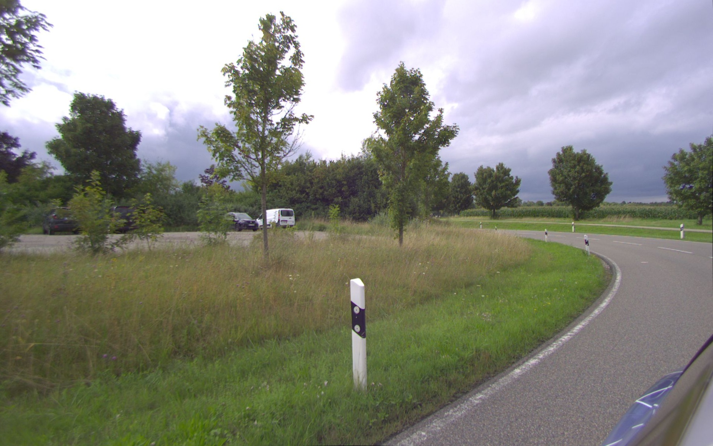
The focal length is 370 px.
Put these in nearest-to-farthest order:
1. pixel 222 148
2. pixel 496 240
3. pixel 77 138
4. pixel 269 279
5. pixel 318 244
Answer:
pixel 269 279 → pixel 222 148 → pixel 318 244 → pixel 496 240 → pixel 77 138

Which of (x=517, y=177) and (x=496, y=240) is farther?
(x=517, y=177)

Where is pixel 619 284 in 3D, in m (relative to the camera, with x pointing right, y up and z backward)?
(6.55, -1.55, -9.02)

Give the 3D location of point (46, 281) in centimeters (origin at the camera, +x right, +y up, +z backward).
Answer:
(-531, -105, -642)

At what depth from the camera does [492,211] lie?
70.8 metres

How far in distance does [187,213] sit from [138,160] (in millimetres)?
7085

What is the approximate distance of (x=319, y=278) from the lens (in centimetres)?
855

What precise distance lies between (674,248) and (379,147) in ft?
55.2

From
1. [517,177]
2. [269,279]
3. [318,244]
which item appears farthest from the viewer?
[517,177]

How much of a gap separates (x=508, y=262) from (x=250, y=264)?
9.68m

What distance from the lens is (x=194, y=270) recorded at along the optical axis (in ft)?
29.0

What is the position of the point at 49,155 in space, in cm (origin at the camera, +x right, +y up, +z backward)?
(-2511, 509, -3067)

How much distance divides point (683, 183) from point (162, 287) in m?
45.0

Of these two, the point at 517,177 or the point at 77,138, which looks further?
the point at 517,177

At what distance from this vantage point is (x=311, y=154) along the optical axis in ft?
155

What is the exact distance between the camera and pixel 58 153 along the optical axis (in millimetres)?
30767

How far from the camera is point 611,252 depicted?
18.3 metres

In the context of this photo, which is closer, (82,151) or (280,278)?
(280,278)

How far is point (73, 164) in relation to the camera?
29.3m

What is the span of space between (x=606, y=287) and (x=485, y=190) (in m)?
64.5

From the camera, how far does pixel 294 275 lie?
25.6 feet

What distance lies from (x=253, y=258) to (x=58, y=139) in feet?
98.5

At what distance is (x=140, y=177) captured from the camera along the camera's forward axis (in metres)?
34.3
